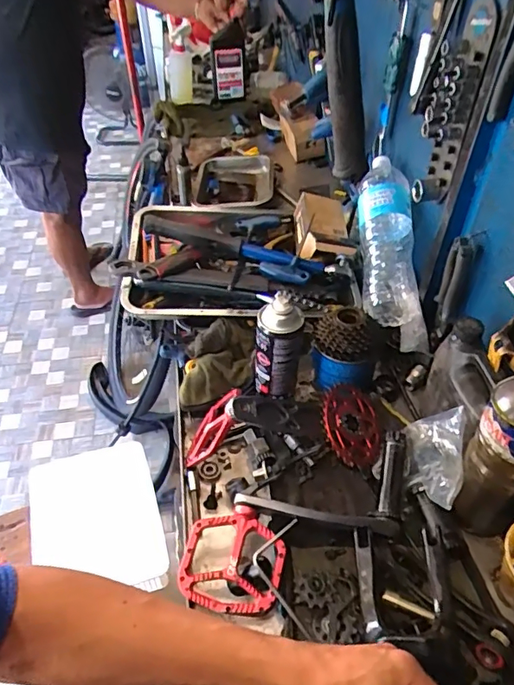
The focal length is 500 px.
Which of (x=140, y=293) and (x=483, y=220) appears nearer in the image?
(x=483, y=220)

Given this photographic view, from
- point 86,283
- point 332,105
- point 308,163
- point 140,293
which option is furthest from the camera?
point 86,283

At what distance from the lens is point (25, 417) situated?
187.4cm

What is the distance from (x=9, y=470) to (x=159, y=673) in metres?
1.554

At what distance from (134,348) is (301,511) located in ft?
5.161

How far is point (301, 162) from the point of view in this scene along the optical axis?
56.49 inches

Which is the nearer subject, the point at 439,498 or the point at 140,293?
the point at 439,498

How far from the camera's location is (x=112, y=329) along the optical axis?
7.193 feet

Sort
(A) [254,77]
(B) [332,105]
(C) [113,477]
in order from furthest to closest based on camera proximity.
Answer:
(A) [254,77] > (C) [113,477] > (B) [332,105]

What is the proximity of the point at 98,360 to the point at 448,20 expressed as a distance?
173.7 centimetres

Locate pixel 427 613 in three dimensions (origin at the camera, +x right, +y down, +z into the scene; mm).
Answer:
(187, 297, 535)

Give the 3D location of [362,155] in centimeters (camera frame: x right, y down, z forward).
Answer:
(12.9, -22.8, 61.8)

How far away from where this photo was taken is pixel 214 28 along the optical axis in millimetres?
1807

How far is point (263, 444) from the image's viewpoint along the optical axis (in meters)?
0.687

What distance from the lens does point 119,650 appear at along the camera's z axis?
368 mm

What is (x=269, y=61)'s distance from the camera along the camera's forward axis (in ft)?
6.479

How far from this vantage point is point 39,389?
1974mm

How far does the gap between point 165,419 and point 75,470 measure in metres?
0.639

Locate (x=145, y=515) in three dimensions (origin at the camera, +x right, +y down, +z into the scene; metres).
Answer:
(-0.283, 0.439, 1.262)

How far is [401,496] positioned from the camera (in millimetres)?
643

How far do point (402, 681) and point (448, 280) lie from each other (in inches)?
21.05

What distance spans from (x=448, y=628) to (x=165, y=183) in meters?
1.220

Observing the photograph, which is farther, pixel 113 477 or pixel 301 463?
pixel 113 477
